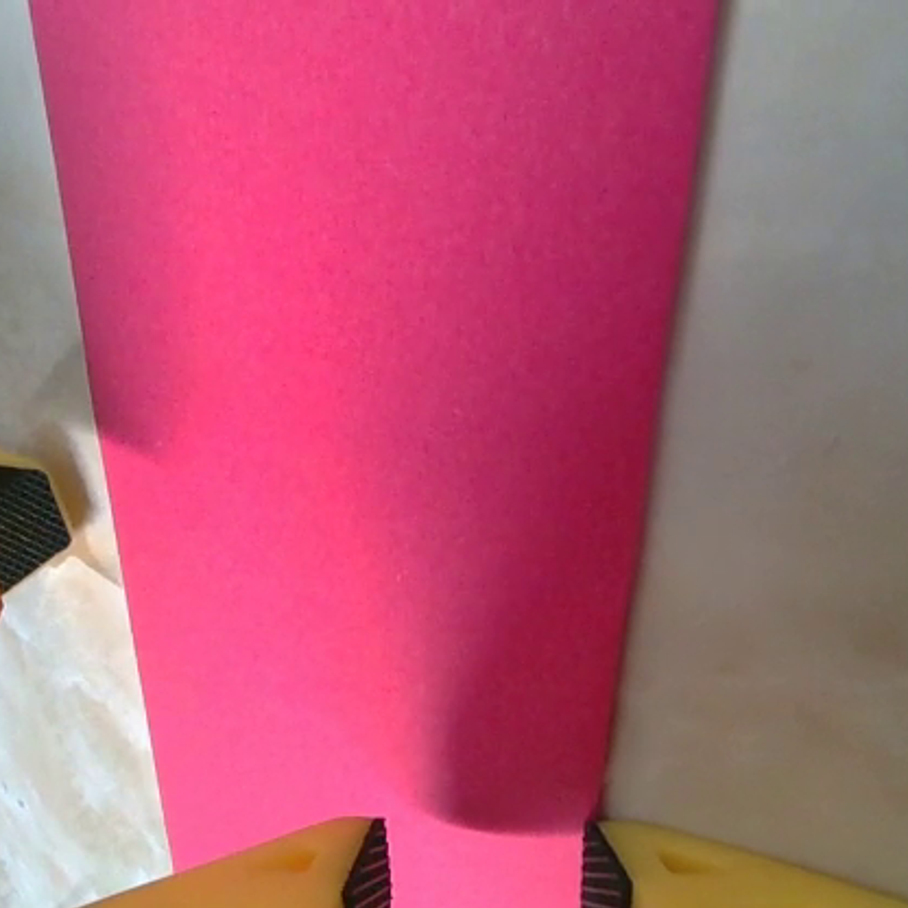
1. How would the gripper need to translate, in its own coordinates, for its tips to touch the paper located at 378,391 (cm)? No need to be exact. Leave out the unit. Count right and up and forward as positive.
[-1, +5, +2]
